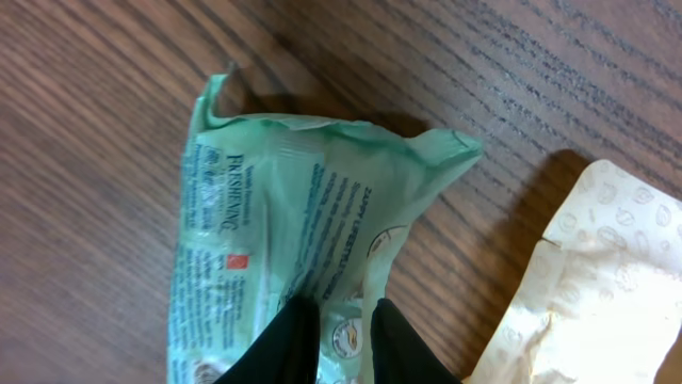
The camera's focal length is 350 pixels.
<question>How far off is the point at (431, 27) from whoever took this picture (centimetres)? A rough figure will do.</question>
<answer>10</answer>
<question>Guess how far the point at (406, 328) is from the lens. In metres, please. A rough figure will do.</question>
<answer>0.07</answer>
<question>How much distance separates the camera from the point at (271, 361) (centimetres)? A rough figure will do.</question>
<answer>6</answer>
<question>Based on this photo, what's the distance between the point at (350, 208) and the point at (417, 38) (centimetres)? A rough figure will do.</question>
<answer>5</answer>
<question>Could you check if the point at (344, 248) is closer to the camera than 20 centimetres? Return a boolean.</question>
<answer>True</answer>
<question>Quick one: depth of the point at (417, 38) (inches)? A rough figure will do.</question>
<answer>4</answer>
